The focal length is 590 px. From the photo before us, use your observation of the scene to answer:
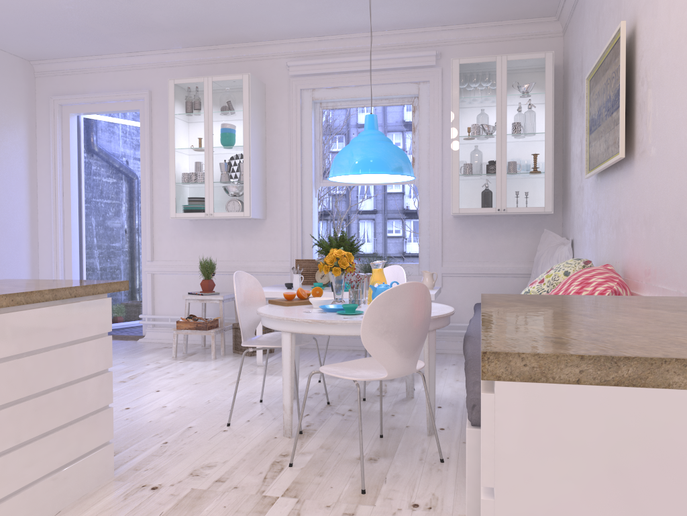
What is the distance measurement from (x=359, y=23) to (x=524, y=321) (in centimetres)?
455

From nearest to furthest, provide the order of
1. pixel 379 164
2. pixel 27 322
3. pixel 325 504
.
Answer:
1. pixel 27 322
2. pixel 325 504
3. pixel 379 164

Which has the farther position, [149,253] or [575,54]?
[149,253]

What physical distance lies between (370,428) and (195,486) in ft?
3.53

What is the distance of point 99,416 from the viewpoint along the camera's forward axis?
249 cm

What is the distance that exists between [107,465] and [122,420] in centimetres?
89

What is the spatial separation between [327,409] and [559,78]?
139 inches

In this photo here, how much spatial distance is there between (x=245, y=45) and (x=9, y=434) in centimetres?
458

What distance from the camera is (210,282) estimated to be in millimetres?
5431

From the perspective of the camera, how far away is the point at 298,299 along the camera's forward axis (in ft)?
12.1

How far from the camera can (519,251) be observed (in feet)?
17.4

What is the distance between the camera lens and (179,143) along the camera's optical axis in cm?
557

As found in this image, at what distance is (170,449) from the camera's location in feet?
9.58

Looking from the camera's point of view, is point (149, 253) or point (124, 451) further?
point (149, 253)

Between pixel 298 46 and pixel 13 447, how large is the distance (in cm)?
455

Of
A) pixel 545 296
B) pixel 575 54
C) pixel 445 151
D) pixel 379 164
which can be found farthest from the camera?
pixel 445 151

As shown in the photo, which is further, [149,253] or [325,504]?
[149,253]

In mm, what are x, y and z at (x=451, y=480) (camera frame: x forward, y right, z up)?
(2526, 457, -941)

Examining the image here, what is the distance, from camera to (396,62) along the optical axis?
17.7 ft

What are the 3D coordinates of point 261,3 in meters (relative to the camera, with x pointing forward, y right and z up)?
(4.79, -0.66, 2.05)

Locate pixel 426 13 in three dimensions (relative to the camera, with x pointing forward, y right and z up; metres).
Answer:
(5.01, 0.70, 2.06)

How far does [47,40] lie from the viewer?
5647 mm

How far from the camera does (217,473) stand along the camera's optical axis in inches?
103
